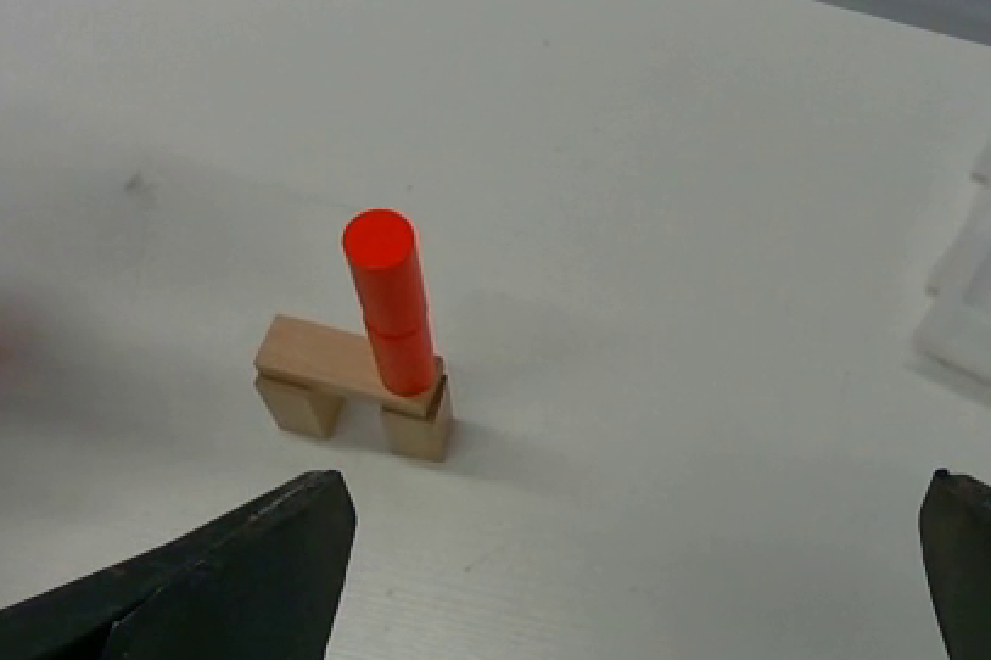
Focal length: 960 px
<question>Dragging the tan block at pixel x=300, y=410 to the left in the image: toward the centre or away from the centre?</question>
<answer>away from the centre</answer>
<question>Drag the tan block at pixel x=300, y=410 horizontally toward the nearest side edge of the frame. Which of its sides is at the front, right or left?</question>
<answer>left</answer>
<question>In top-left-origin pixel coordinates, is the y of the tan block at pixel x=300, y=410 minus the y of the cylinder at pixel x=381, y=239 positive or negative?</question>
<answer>positive</answer>
